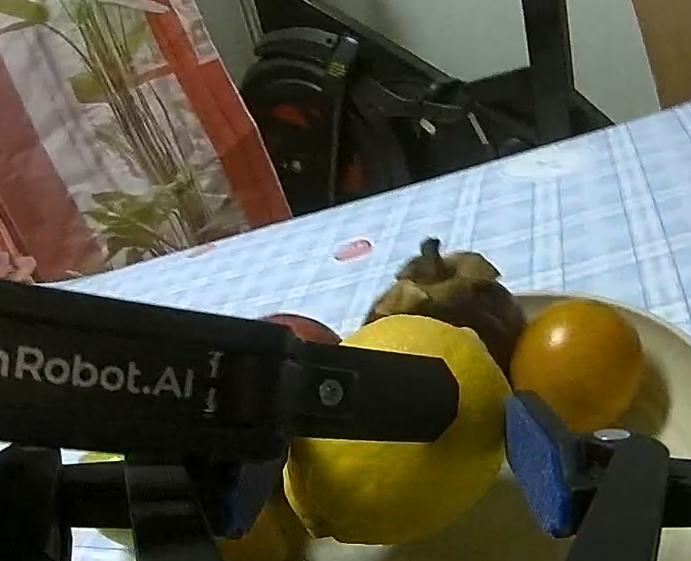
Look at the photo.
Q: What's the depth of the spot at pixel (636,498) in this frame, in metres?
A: 0.077 metres
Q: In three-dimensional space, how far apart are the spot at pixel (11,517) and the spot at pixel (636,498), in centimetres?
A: 7.6 centimetres
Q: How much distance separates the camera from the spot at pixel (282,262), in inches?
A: 17.9 inches
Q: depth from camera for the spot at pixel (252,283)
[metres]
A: 0.446 metres
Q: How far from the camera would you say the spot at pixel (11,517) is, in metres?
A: 0.071 metres
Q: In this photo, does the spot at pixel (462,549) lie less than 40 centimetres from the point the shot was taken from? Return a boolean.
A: True
